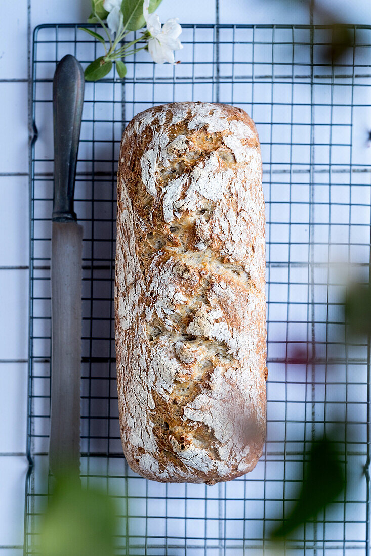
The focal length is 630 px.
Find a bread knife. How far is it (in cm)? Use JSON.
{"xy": [66, 274], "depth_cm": 49.5}
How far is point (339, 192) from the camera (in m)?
0.53
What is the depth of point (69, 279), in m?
0.49
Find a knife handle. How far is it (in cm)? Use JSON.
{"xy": [67, 134], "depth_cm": 49.2}
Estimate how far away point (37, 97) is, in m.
0.53
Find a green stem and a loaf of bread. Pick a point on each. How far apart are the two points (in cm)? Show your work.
Green stem: at (126, 54), depth ~ 51.1 cm
Loaf of bread: at (190, 294), depth ~ 43.1 cm
Offset across the image ~ 20.0 cm
Depth offset = 51.1 - 43.1 = 8.0 cm
Distance = sqrt(offset across the image**2 + depth offset**2) = sqrt(20.0**2 + 8.0**2) = 21.5 cm
